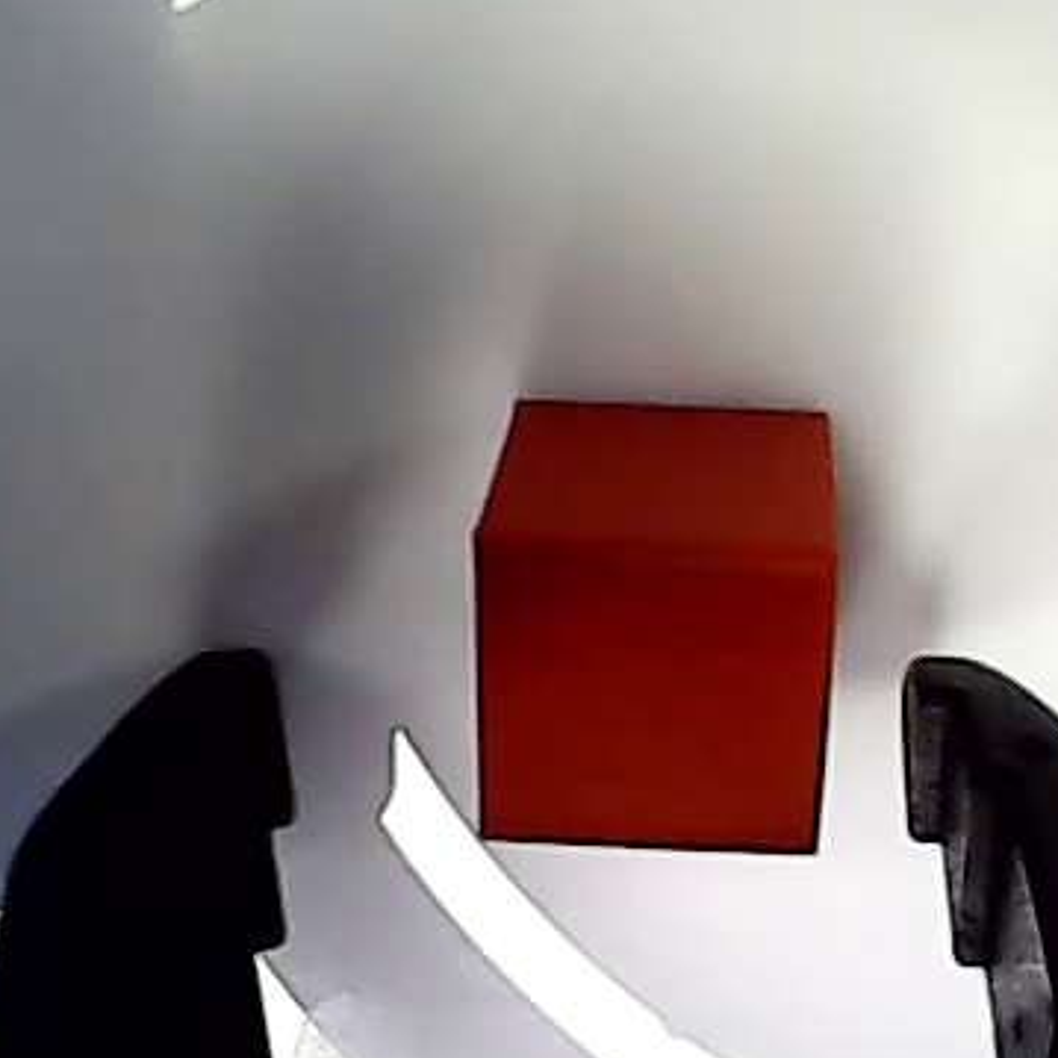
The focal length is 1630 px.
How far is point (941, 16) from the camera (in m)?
0.095
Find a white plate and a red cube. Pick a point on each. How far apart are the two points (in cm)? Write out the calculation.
White plate: pixel (667, 125), depth ≈ 9.7 cm
Red cube: pixel (661, 623), depth ≈ 8.9 cm
Gap in the image plane ≈ 2.9 cm
Depth gap = 9.7 − 8.9 = 0.8 cm
Straight-line distance = √(gap in the image plane² + depth gap²) = √(2.9² + 0.8²) = 3.0 cm
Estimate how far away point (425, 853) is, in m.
0.112
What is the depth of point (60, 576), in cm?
10.5
